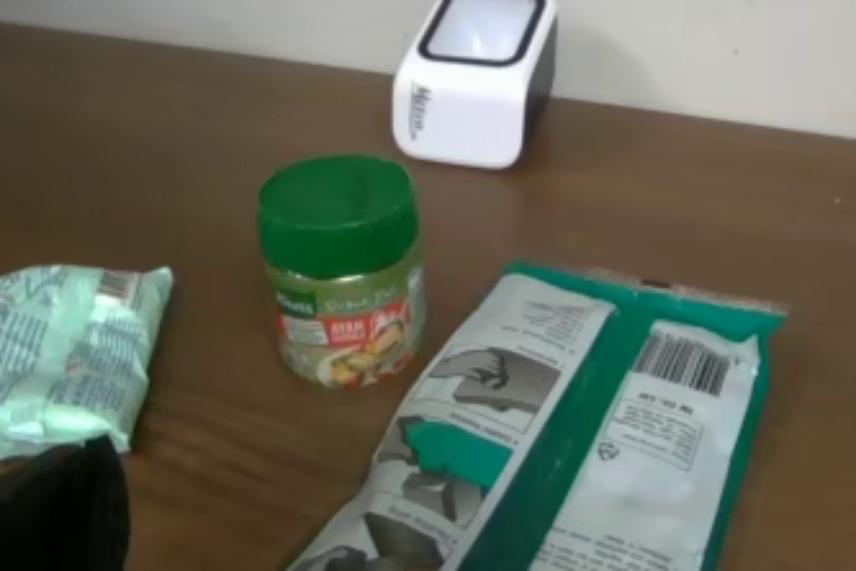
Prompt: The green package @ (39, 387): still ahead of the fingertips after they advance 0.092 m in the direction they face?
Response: Yes

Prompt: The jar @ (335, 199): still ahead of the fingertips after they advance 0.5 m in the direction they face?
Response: No

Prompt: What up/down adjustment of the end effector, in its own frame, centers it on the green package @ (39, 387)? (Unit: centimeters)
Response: Down by 12.8 cm

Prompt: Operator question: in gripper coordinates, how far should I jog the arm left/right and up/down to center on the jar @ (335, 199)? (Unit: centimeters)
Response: Left by 7.5 cm, down by 7.3 cm

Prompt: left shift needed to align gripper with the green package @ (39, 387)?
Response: Yes

